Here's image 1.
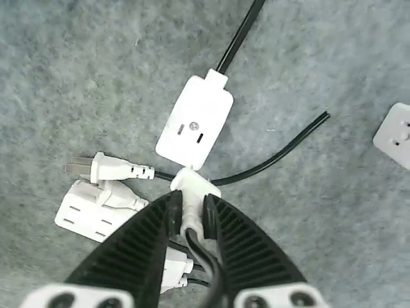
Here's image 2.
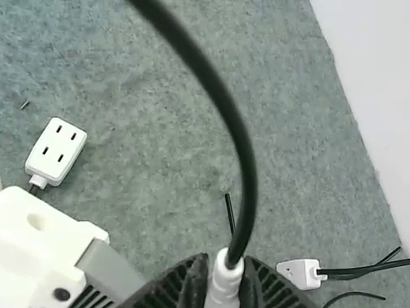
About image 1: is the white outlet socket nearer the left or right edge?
Right

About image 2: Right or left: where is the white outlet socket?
Left

